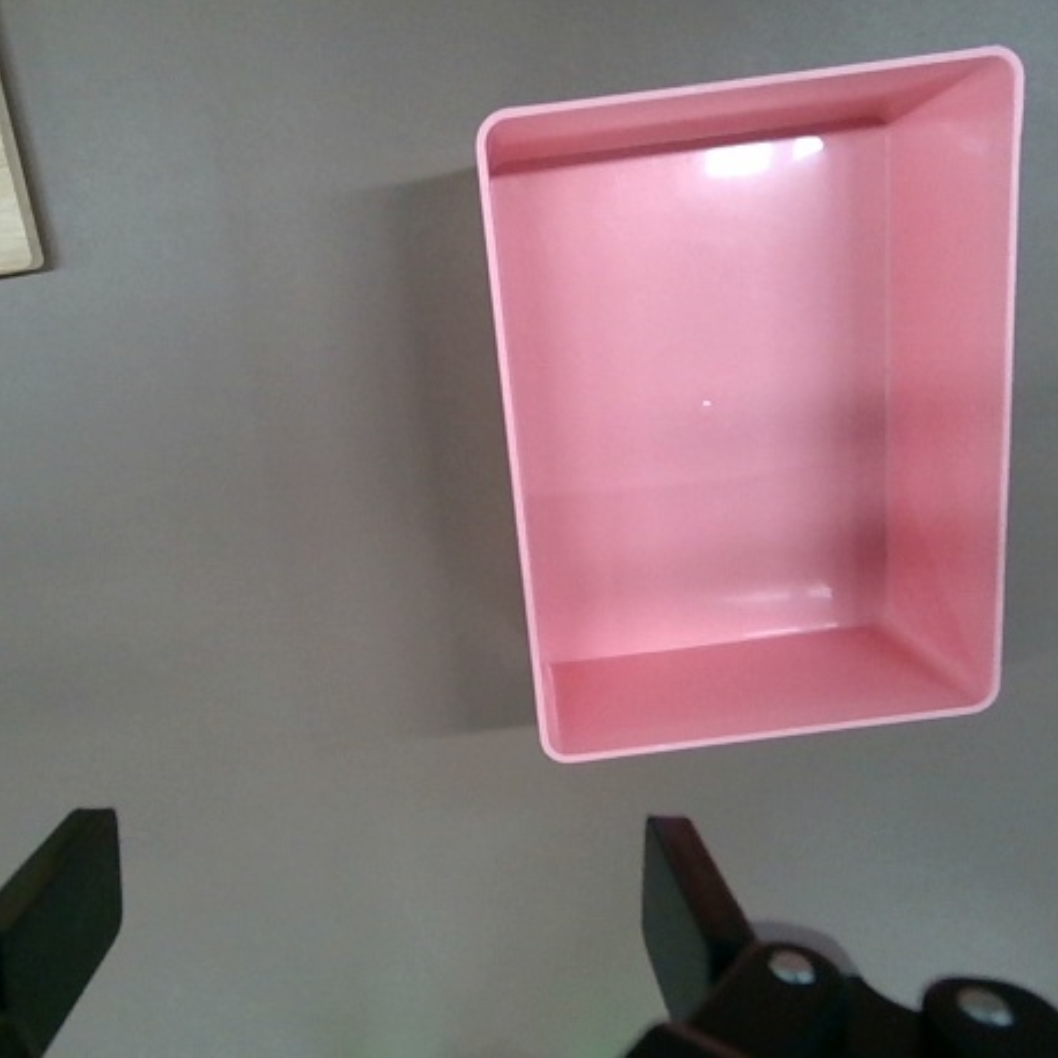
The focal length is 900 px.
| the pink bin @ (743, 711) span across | 25.8 cm |
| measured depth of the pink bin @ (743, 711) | 49.2 cm |
